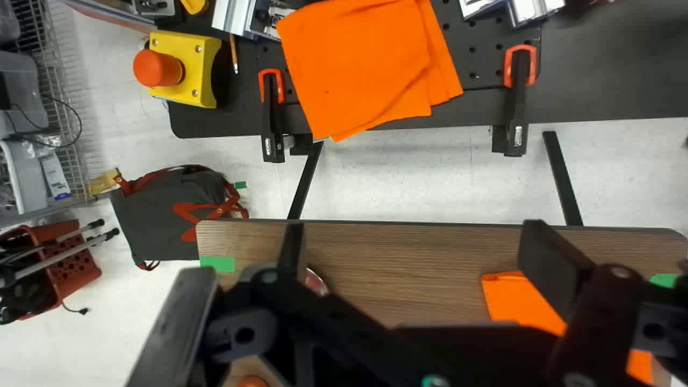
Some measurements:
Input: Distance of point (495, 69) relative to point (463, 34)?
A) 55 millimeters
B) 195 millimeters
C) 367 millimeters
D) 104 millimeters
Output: A
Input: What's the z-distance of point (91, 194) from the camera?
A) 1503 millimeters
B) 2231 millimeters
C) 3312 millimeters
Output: A
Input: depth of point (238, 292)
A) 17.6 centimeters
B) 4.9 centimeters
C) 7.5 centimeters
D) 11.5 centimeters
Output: D
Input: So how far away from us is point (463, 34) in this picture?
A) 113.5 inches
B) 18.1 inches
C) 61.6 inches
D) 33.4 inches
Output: B
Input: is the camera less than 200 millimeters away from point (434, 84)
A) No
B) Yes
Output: A
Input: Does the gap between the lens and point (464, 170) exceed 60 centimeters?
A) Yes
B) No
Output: A
